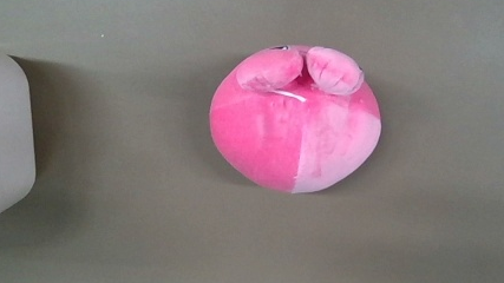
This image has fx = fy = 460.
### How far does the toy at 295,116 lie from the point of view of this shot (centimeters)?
Approx. 44.1 centimetres.

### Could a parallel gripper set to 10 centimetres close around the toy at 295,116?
No.

